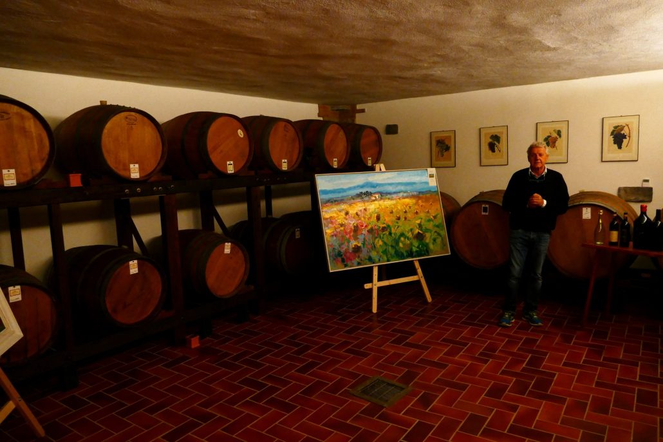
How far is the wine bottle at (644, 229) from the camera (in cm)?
421.9
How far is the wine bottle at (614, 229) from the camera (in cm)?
439.1
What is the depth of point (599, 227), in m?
4.551
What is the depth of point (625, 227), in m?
4.340
